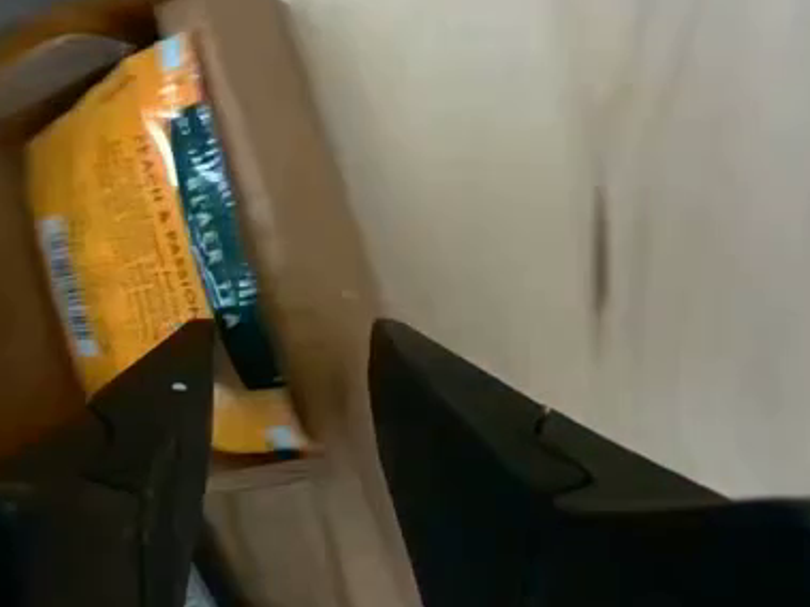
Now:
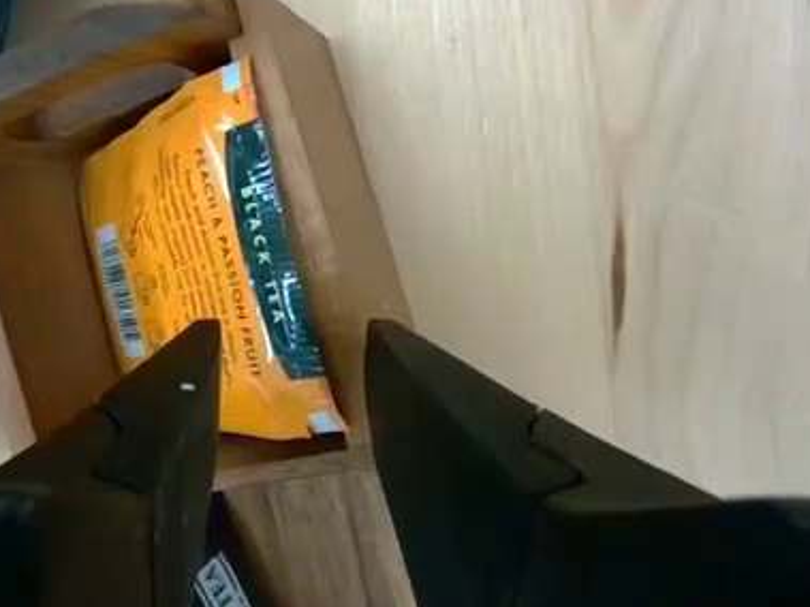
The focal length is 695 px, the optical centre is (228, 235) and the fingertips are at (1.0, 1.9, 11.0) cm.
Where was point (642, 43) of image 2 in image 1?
out of view
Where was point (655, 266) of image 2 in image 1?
[641, 245]
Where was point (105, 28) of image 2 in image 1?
out of view
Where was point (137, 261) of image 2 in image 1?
[85, 256]
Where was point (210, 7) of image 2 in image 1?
out of view
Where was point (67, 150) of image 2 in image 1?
[2, 135]
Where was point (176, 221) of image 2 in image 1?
[121, 214]
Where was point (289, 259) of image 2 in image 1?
[243, 258]
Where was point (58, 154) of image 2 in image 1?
out of view
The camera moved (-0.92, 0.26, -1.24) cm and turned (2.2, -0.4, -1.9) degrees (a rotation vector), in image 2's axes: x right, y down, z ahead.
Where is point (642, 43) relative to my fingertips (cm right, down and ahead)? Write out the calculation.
Same point in image 1: out of view, so can't triangulate
Depth ≈ 13.6 cm
Right of the camera = (x − centre x) × depth / focal length = (642 − 228) × 13.6 / 695 = 8.1 cm
Down from the camera = (y − centre y) × depth / focal length = (43 − 235) × 13.6 / 695 = -3.8 cm
Offset = (right, down, depth) − fingertips = (8.1, -3.8, 13.6) − (1.0, 1.9, 11.0) = (7.1, -5.7, 2.6) cm
Between the fingers? no
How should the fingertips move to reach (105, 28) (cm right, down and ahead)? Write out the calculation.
Same point in image 1: out of view, so can't triangulate
Depth ≈ 11.2 cm
Right of the camera = (x − centre x) × depth / focal length = (105 − 228) × 11.2 / 695 = -2.0 cm
Down from the camera = (y − centre y) × depth / focal length = (28 − 235) × 11.2 / 695 = -3.3 cm
Offset = (right, down, depth) − fingertips = (-2.0, -3.3, 11.2) − (1.0, 1.9, 11.0) = (-3.0, -5.2, 0.2) cm
Between the fingers? no
